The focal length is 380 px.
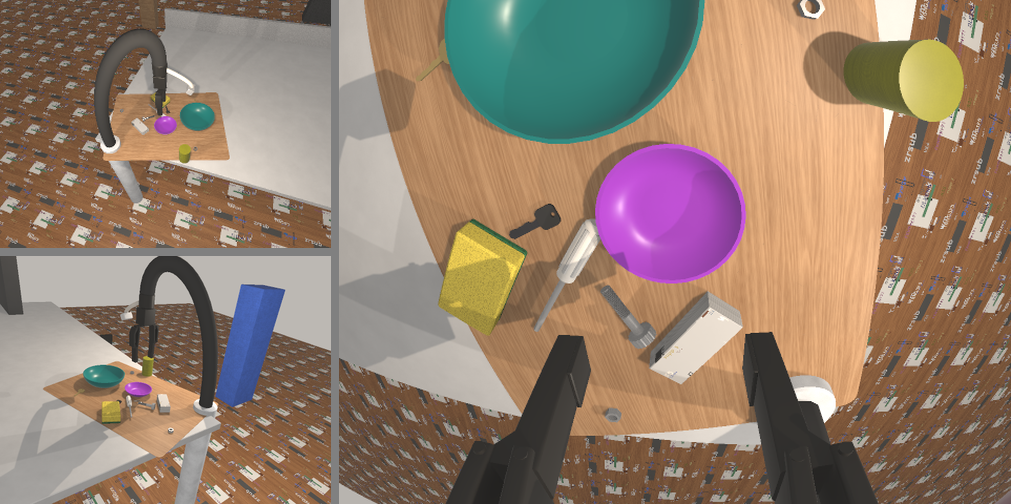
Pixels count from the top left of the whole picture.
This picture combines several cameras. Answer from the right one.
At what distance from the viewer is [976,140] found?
36.27 inches

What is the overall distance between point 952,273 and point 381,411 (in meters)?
3.138

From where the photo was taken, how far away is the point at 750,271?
12.13 inches

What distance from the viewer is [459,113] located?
9.81 inches

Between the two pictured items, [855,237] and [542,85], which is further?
[855,237]

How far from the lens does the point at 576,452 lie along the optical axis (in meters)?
1.699

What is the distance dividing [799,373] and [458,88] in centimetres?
41.2

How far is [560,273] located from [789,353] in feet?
0.755

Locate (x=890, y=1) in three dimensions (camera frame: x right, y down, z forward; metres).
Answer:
(0.157, -0.186, 0.201)

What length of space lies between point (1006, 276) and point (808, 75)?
163.3 cm

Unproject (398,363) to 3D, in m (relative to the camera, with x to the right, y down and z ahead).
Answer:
(-0.369, 0.147, 0.389)

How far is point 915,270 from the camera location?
3.792 feet

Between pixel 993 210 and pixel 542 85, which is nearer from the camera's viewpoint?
pixel 542 85

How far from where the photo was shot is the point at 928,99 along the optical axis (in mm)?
163

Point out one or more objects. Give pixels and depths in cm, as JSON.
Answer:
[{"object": "key", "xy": [540, 221], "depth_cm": 28.8}, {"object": "screwdriver", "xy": [573, 262], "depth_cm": 28.9}, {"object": "bowl", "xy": [670, 213], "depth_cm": 28.2}, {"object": "cylinder", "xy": [906, 78], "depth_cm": 15.9}, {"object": "box", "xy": [695, 338], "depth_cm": 31.1}, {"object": "bolt", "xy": [639, 331], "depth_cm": 32.0}]

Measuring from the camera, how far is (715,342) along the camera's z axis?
313mm

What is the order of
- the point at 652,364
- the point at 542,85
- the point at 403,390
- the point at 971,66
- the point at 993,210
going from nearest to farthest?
the point at 542,85 < the point at 652,364 < the point at 971,66 < the point at 993,210 < the point at 403,390

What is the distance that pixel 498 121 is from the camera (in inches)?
8.24
